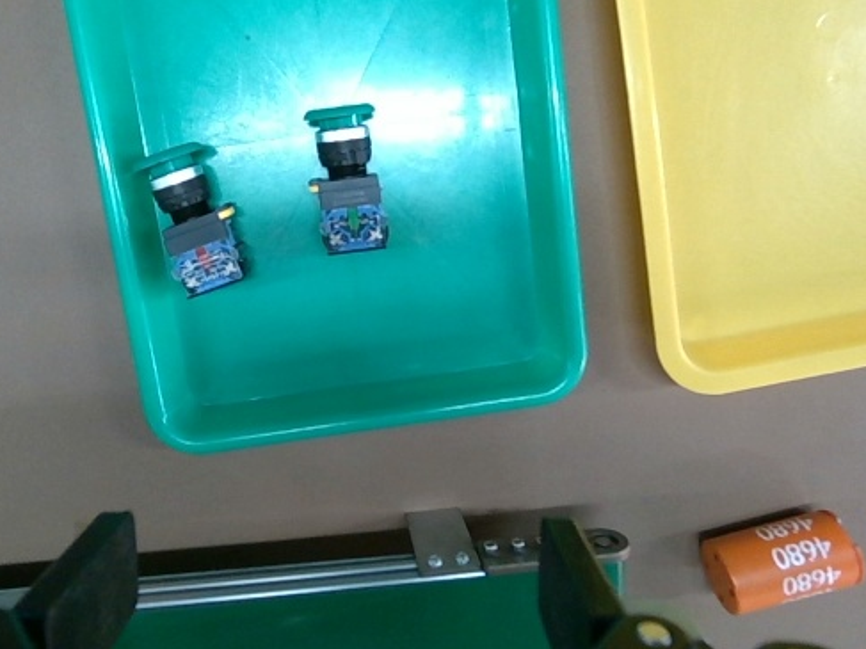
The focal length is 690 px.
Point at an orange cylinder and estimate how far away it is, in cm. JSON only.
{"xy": [795, 557], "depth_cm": 41.0}
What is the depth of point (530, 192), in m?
0.40
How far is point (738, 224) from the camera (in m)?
0.41
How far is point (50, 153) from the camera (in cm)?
38.2
